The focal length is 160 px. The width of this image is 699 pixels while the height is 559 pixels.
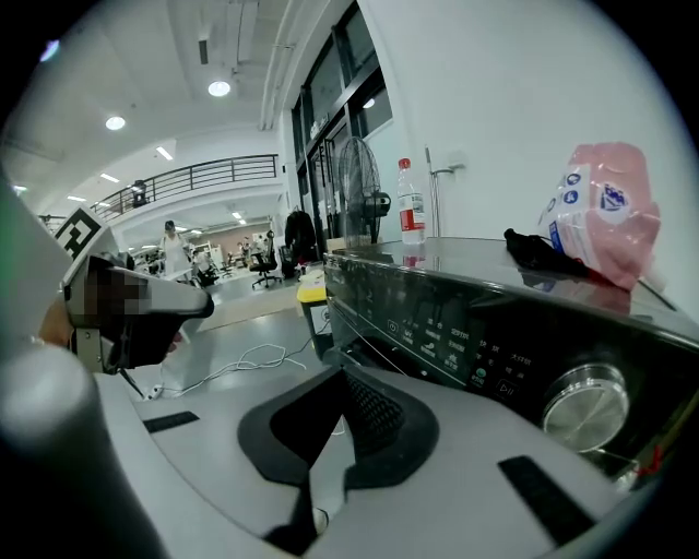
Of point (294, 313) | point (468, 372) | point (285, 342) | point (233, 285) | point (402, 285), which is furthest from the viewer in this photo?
point (233, 285)

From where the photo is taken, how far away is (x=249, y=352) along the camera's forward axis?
50.71 inches

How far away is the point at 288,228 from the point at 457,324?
10.959ft

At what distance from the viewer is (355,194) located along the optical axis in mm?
977

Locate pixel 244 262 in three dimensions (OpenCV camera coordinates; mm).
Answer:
(-3328, -702, 4911)

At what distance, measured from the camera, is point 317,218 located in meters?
3.20

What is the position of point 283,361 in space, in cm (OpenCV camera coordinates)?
(-47.8, 60.8, 116.6)

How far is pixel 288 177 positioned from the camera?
3.61 metres

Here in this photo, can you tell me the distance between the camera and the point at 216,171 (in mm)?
3481

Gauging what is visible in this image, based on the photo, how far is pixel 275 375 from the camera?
1.04 meters

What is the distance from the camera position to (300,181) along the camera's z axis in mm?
3719

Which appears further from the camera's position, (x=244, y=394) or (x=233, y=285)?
(x=233, y=285)

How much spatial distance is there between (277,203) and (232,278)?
111.46 inches

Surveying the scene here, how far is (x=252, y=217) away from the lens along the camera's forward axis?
511.1 centimetres

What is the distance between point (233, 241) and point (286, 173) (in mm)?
3132

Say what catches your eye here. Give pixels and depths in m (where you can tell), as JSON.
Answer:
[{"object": "panel", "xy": [437, 317], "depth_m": 0.137}, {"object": "knob", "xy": [584, 402]}]

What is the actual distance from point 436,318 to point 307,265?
181.0cm

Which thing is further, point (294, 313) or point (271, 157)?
point (271, 157)
